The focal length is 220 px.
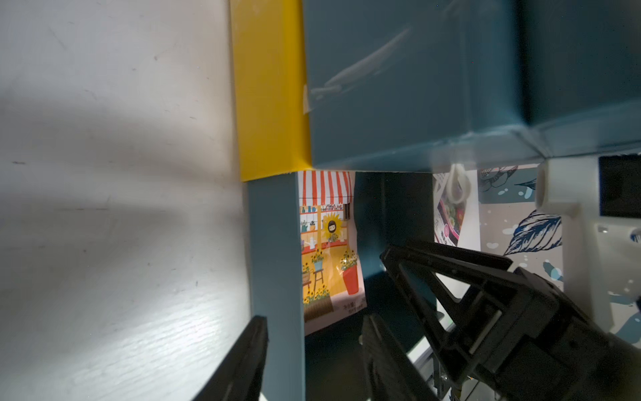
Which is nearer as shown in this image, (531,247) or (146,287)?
(146,287)

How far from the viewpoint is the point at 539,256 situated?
1.911 ft

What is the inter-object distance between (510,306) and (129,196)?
0.21 metres

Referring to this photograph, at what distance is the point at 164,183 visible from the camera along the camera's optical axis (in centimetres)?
12.9

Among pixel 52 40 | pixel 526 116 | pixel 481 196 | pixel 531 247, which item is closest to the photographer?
pixel 526 116

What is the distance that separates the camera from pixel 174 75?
0.13m

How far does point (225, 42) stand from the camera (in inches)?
6.14

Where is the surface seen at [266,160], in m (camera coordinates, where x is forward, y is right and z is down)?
(0.134, -0.030, -0.020)

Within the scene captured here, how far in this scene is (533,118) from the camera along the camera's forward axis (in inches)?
2.26

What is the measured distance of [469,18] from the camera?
58 millimetres

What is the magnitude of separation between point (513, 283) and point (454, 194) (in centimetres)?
39.5

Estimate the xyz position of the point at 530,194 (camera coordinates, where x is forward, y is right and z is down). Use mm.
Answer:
(595, 568, -5)

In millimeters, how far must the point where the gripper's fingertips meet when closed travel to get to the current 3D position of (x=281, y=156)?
77

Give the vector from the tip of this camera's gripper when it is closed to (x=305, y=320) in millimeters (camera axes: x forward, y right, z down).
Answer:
(99, -10, 50)

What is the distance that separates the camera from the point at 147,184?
0.12m

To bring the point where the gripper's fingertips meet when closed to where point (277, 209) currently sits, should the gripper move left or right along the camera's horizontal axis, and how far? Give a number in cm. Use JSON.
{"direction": "left", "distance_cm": 2.4}

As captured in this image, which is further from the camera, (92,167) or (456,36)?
(92,167)

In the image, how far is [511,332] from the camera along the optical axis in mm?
121

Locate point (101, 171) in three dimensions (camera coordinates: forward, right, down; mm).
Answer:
(111, -107, -12)

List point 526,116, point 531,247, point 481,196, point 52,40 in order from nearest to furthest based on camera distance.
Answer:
point 526,116
point 52,40
point 531,247
point 481,196

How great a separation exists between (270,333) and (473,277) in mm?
135

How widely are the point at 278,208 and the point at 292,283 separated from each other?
0.04 metres

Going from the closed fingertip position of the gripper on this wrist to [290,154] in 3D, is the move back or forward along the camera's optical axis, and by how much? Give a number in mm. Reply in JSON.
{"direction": "forward", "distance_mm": 19}

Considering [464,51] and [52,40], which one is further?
[52,40]

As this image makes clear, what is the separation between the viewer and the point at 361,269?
240 millimetres

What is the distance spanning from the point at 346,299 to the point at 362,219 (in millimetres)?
78

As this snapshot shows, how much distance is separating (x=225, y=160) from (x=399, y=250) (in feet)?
0.48
